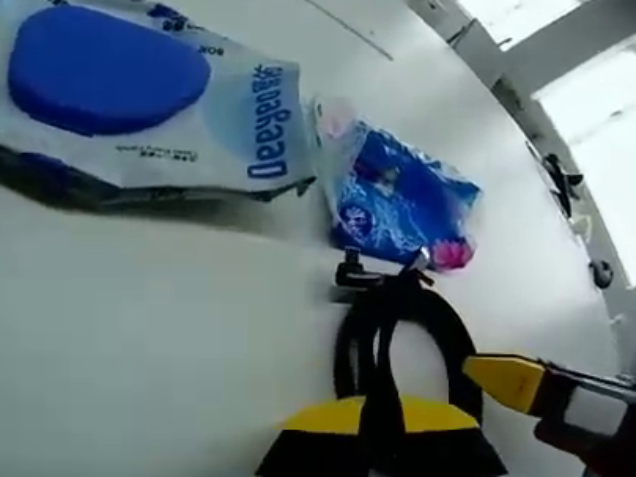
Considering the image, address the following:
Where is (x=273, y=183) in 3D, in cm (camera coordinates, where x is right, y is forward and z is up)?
(-1.8, 12.7, 2.1)

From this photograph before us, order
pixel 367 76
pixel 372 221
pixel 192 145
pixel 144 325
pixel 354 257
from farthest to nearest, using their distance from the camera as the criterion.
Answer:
pixel 367 76 → pixel 372 221 → pixel 354 257 → pixel 192 145 → pixel 144 325

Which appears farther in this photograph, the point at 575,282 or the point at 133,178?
the point at 575,282

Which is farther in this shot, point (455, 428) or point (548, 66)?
point (548, 66)

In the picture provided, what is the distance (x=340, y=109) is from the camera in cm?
22.9

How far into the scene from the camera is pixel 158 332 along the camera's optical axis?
0.097 m

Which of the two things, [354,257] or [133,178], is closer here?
[133,178]

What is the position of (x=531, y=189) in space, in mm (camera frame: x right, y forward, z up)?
(485, 647, 119)

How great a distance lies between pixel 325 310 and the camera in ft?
0.472

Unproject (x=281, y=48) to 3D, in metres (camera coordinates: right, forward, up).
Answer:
(-0.034, 0.221, 0.142)

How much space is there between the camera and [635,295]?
4.325 feet

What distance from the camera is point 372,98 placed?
27.7 centimetres

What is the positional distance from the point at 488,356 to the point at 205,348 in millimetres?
141

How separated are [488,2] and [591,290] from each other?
3638 mm

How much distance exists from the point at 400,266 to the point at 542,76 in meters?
2.988

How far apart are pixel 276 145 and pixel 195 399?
3.95 inches

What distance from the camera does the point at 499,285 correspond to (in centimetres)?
27.9

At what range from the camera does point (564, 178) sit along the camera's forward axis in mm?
1200

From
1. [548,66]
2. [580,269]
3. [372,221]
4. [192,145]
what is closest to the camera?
[192,145]

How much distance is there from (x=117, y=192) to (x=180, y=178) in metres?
0.024

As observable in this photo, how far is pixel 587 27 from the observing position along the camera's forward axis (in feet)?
5.688

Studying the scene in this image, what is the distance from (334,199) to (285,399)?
0.096m

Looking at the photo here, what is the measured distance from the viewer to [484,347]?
0.695 ft
